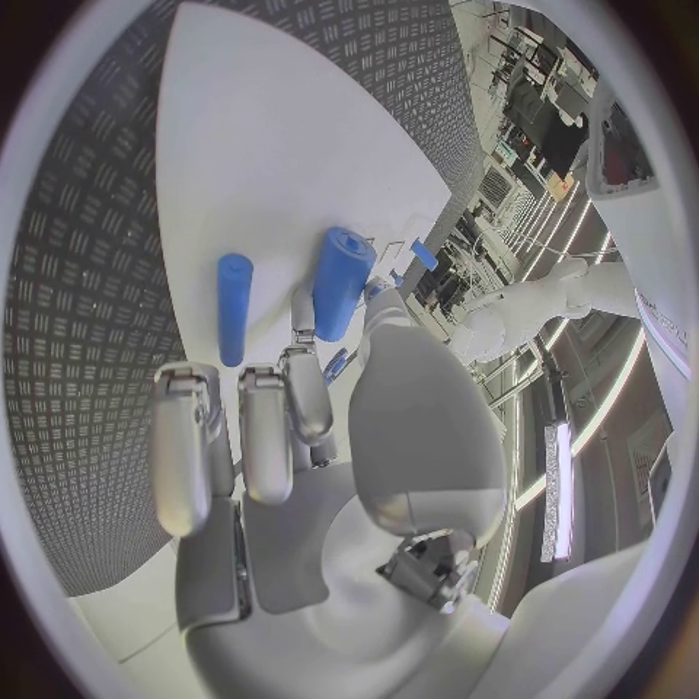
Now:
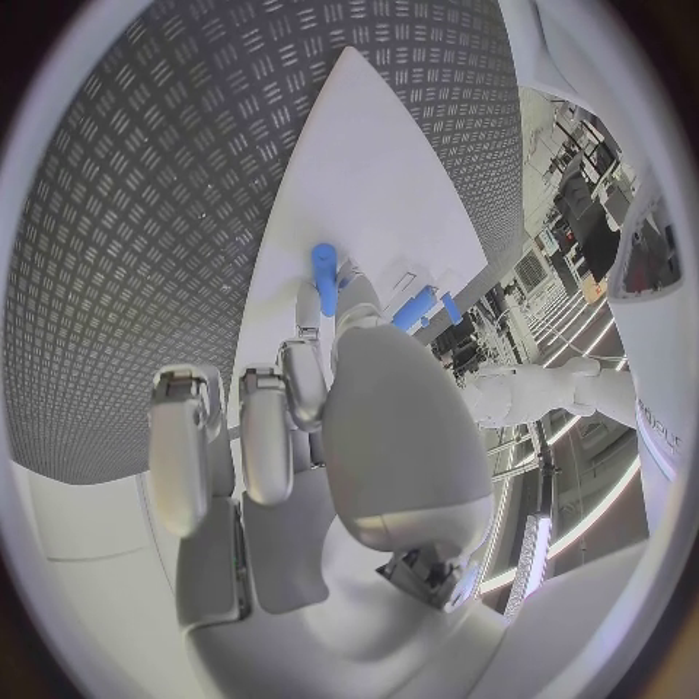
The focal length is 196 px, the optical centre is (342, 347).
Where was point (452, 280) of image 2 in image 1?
[418, 225]
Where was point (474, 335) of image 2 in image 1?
[452, 268]
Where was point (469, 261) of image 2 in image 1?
[433, 199]
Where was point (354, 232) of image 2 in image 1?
[286, 222]
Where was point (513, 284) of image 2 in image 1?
[480, 205]
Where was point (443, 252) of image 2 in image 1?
[402, 201]
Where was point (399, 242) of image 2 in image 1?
[347, 209]
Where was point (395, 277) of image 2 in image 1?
hidden
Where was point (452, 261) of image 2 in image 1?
[414, 206]
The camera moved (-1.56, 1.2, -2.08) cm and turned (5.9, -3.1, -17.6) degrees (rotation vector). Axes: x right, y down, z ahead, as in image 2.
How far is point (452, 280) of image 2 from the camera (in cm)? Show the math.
Match in image 1: (418, 225)
Lens distortion: too large to triangulate
Estimated depth ≈ 27.0 cm
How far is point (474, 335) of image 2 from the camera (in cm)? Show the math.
Match in image 1: (452, 268)
Lens distortion: too large to triangulate
Estimated depth ≈ 160.5 cm
